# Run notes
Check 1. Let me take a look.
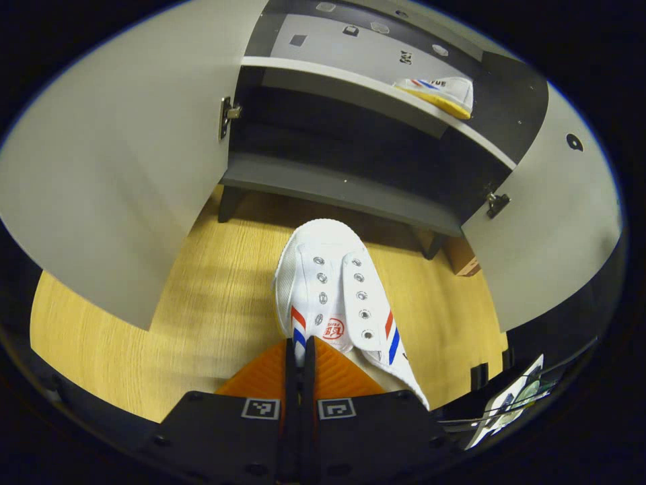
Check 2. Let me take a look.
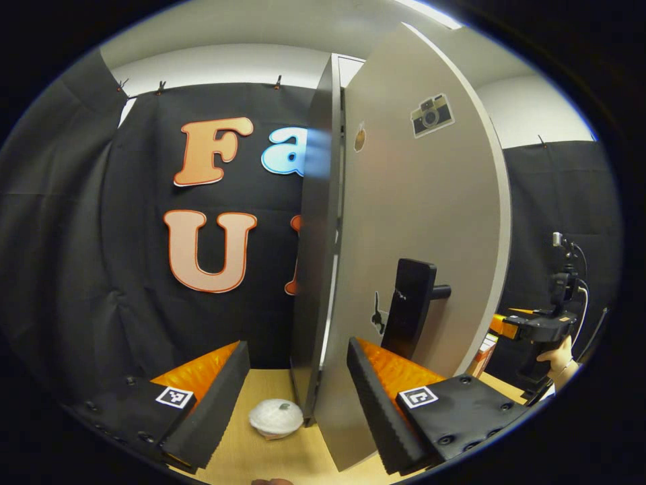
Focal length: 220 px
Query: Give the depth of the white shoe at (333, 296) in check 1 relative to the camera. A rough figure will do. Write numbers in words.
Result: Fifteen centimetres.
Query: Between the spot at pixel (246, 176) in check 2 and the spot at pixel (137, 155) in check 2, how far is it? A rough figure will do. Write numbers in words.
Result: Forty-seven centimetres.
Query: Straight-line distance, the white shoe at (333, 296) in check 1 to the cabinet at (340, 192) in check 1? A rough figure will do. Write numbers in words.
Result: Nineteen centimetres.
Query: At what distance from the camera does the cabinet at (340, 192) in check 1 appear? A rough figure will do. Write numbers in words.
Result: Twenty-nine centimetres.
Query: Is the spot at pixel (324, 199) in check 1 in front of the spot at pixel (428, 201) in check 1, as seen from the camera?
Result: Yes.
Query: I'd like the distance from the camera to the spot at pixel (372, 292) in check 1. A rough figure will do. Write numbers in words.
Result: Fifteen centimetres.
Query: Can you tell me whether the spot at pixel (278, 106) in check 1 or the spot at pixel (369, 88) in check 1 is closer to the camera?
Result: The spot at pixel (369, 88) in check 1.
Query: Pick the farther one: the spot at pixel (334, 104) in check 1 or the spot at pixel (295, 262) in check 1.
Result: The spot at pixel (334, 104) in check 1.
